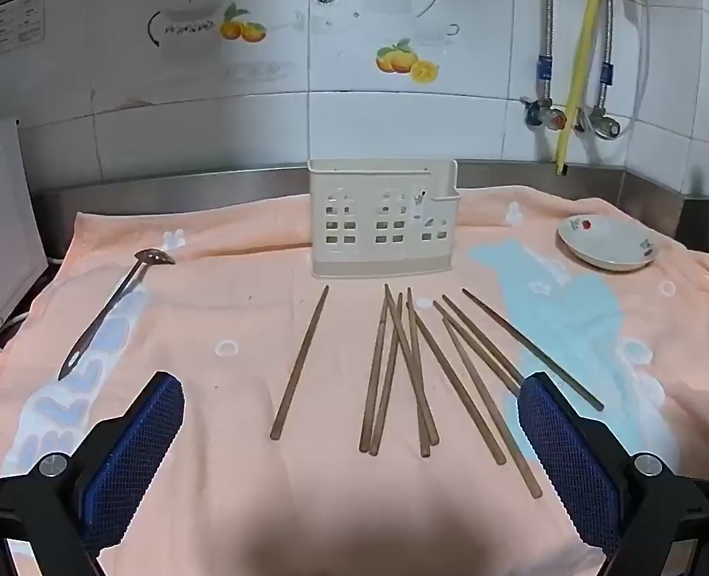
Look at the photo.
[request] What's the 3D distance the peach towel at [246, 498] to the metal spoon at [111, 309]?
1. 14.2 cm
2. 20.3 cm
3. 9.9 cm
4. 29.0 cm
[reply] 4
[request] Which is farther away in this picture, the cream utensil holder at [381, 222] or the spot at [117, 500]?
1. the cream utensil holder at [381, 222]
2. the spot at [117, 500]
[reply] 1
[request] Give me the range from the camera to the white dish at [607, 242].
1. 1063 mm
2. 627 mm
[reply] 2
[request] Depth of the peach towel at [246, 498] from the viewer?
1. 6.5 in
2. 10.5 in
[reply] 2
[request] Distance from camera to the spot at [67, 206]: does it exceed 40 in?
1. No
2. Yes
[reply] 1
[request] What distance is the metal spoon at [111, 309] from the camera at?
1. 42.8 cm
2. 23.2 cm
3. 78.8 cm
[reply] 1
